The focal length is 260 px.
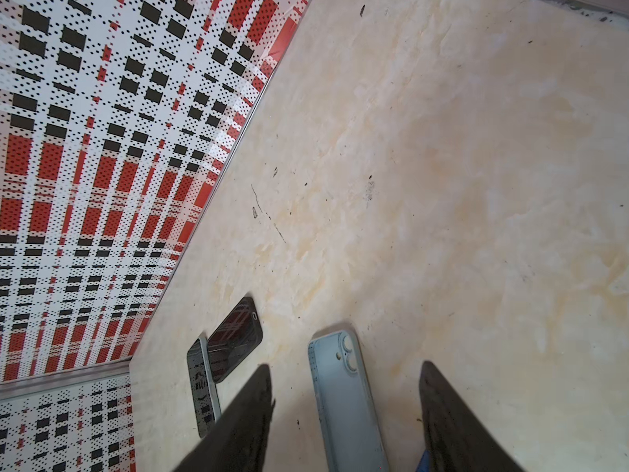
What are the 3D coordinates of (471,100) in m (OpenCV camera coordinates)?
(0.138, -0.112, 0.217)

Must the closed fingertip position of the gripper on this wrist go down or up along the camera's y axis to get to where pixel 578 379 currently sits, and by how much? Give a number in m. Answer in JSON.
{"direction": "down", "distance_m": 0.037}

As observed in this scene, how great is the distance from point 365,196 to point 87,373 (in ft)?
3.318

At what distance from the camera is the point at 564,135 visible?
0.168 meters

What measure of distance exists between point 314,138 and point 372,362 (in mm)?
271

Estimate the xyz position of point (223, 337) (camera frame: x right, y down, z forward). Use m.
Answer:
(-0.150, 0.158, 0.466)

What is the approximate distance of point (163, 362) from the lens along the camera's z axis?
0.682 metres

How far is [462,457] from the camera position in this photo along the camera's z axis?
61 millimetres

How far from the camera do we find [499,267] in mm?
190

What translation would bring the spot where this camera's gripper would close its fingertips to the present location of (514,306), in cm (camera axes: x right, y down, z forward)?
(13.8, 0.0, 8.6)

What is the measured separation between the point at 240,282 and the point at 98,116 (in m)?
0.340

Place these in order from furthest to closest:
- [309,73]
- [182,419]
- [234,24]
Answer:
[182,419] > [234,24] > [309,73]

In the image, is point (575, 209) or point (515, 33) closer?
point (575, 209)

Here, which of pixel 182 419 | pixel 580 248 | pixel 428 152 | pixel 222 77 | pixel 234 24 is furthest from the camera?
pixel 182 419

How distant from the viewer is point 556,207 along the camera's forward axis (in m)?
0.168

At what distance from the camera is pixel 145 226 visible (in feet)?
2.123

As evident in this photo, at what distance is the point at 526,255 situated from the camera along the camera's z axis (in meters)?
0.178

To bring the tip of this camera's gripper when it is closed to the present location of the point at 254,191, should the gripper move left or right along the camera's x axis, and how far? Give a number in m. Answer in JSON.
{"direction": "left", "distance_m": 0.108}

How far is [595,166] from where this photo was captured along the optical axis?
0.507ft

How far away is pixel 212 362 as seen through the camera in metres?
0.480

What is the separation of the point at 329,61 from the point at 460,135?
0.741ft

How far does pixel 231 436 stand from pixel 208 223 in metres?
0.558

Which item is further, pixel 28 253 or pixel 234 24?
pixel 28 253

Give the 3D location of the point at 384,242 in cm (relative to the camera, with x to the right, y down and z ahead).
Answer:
(7.3, 0.6, 26.7)

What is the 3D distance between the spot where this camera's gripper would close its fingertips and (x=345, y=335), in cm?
20.2

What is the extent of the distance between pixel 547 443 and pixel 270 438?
1.050 feet

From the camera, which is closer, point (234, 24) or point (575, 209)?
point (575, 209)
